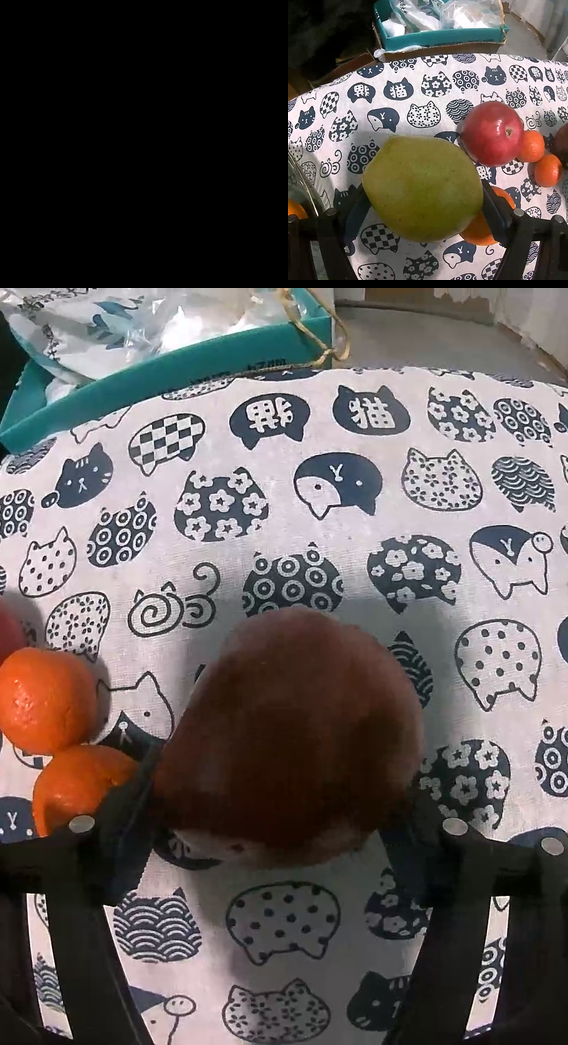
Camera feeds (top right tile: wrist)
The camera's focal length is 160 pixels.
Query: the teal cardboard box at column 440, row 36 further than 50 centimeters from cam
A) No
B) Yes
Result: A
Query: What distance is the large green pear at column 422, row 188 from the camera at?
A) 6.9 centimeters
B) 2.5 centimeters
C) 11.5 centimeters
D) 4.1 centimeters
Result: A
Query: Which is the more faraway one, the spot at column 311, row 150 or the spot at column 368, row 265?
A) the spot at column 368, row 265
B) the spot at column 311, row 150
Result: B
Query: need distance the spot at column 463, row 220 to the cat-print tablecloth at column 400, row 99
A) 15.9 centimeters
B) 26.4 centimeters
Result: A
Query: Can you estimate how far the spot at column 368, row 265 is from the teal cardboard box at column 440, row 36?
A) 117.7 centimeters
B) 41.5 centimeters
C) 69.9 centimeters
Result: B
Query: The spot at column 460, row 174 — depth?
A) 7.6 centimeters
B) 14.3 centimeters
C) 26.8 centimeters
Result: A
